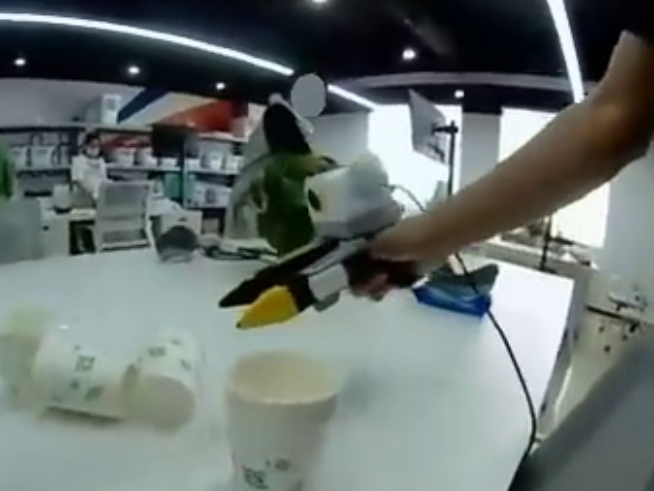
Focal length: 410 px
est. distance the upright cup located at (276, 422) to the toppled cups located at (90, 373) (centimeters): 19
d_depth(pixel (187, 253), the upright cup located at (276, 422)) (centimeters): 87
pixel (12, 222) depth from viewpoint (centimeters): 91
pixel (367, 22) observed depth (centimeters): 414
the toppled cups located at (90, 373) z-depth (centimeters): 29
